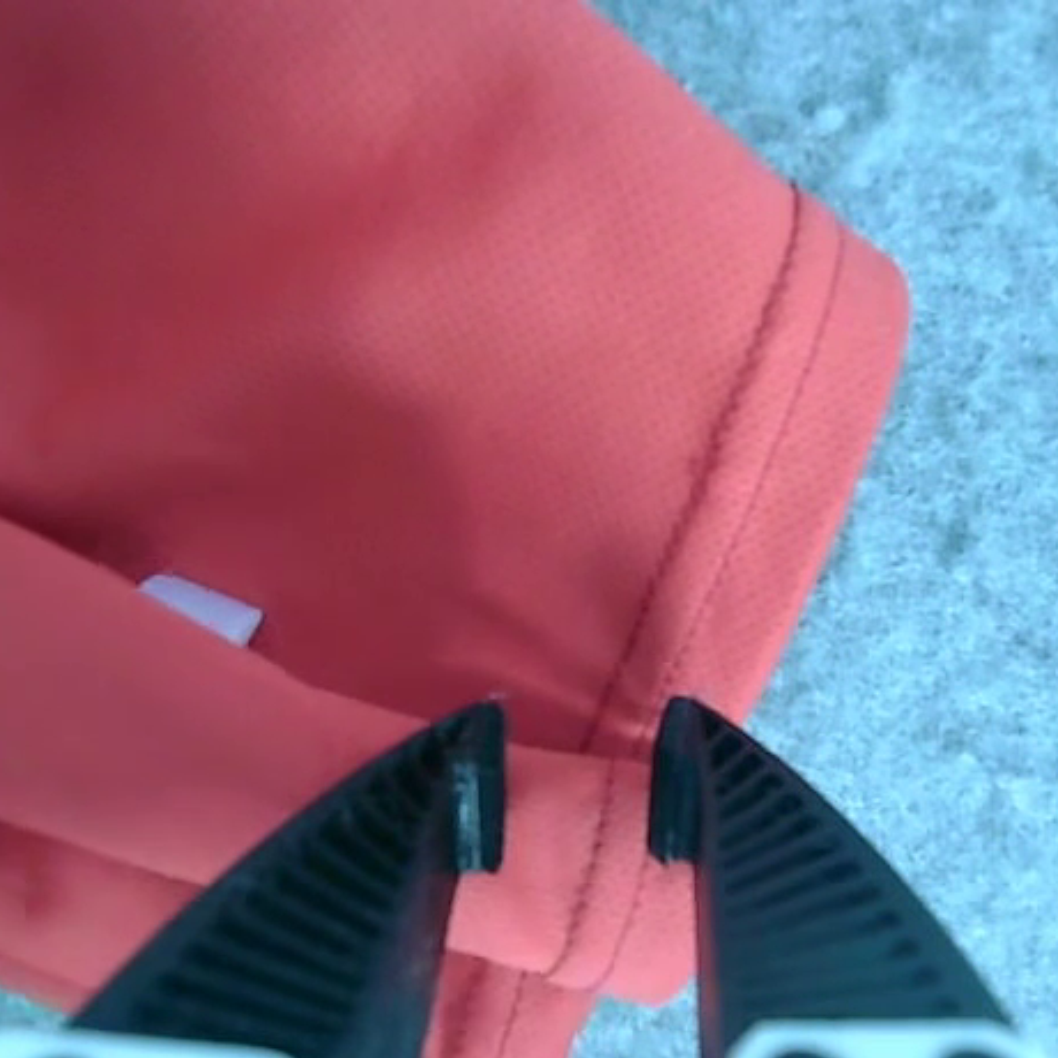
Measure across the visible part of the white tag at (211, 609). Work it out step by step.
Physical span ≈ 1.7 cm
Edge pixels: (148, 577), (257, 632)
Apparent span = √((257 − 148)² + (632 − 577)²) = 122 px
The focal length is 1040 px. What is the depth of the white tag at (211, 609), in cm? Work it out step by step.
Depth = focal length × physical span ÷ apparent span = 1040 × 1.7 ÷ 122 = 14.5 cm
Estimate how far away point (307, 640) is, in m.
0.142
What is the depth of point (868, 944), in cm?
8.4
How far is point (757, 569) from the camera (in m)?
0.137
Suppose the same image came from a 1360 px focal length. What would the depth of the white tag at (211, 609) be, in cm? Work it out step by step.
Depth = focal length × physical span ÷ apparent span = 1360 × 1.7 ÷ 122 = 19.0 cm
